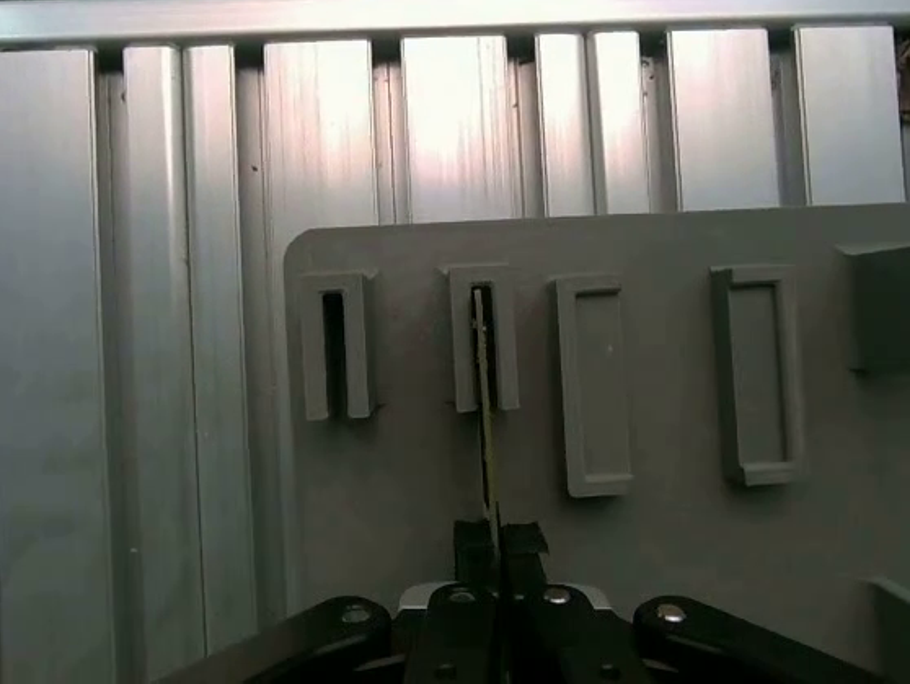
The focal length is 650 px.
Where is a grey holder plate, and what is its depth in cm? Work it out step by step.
Pixel: (697, 446)
Edge pixels: (631, 216), (631, 609)
Size in the image = 609 - 216 = 393 px
Real size ≈ 11.0 cm
Distance = focal length * real size / size in the image = 650 * 11.0 / 393 = 18.2 cm
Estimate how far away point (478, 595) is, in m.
0.111
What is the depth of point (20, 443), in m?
0.181
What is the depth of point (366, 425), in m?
0.178
